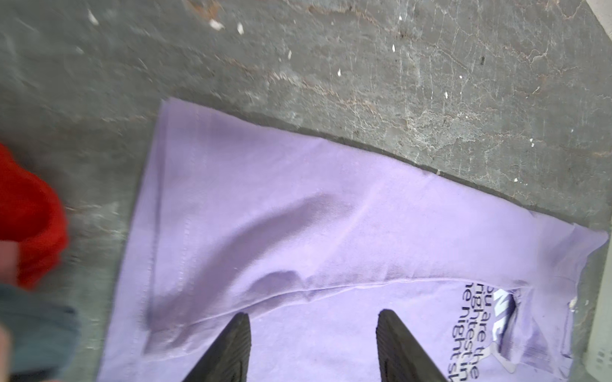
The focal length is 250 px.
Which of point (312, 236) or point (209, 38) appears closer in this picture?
point (209, 38)

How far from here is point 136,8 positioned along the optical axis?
0.441 feet

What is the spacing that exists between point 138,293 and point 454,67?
30.1cm

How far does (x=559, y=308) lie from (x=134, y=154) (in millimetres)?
554

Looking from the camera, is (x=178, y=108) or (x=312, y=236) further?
(x=312, y=236)

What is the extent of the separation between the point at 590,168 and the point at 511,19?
28.7 cm

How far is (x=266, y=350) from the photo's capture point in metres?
0.18

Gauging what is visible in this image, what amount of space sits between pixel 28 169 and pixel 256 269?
124 millimetres

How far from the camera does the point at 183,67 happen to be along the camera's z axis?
0.14m

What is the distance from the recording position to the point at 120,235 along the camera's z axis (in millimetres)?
141

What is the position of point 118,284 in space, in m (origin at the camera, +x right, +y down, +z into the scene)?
(-0.102, 0.048, 0.142)

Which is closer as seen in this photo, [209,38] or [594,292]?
[209,38]

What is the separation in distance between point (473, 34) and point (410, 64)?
9.3 centimetres

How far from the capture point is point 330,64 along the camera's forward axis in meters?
0.18

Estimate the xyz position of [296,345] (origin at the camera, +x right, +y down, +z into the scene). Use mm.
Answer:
(-6, 107, 188)

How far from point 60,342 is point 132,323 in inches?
1.87

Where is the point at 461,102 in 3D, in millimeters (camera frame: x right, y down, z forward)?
(154, -82, 241)

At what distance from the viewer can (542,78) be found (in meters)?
0.30

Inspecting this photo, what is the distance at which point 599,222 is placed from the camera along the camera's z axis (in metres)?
0.41

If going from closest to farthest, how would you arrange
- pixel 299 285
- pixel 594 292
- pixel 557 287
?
pixel 299 285 → pixel 557 287 → pixel 594 292

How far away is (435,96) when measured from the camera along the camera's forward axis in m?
0.23

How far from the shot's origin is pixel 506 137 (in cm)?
27.7

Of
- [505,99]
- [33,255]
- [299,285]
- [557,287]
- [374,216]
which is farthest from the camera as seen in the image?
[557,287]
